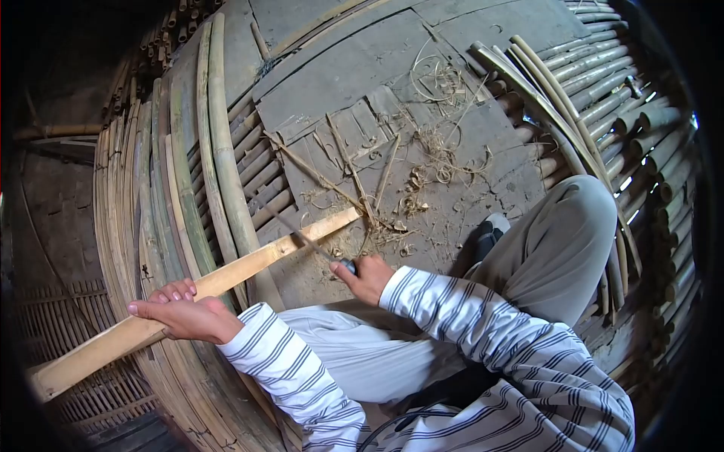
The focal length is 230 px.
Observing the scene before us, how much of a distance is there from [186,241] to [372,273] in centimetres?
95.8

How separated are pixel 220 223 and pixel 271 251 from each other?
1.651 feet

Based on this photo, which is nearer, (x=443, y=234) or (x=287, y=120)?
(x=443, y=234)

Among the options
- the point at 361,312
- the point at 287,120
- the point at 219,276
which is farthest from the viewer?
the point at 287,120

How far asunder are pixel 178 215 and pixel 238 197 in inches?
18.35

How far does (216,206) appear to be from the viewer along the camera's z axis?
75.7 centimetres

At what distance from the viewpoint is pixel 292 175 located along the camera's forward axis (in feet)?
2.425

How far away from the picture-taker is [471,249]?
0.535 metres

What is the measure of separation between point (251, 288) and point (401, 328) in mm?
493

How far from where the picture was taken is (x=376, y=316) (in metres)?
0.461

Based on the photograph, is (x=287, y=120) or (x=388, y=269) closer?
(x=388, y=269)

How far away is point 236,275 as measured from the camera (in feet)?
1.065

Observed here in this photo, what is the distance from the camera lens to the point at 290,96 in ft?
2.360

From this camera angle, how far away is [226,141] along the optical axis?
76.8 cm

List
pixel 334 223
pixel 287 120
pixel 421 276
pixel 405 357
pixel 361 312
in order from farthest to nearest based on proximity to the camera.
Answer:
1. pixel 287 120
2. pixel 334 223
3. pixel 361 312
4. pixel 421 276
5. pixel 405 357

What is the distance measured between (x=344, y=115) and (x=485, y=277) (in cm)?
60.0

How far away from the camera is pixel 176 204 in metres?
0.899

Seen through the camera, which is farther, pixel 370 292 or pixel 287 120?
pixel 287 120

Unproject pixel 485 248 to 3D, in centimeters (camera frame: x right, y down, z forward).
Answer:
(32.5, 5.6, 51.2)

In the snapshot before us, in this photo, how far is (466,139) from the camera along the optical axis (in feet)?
1.765

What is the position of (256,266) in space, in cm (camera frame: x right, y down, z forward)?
(-16.2, 6.5, 35.7)

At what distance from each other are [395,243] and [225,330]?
1.606 feet

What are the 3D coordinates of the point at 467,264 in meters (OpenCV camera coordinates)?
(0.285, 0.097, 0.535)
